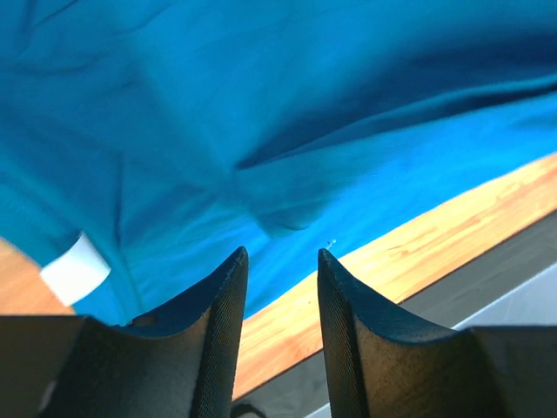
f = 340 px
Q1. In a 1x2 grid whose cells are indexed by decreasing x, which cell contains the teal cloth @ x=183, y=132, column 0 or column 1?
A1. Column 1.

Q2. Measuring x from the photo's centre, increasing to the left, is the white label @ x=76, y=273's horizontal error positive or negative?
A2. Positive.

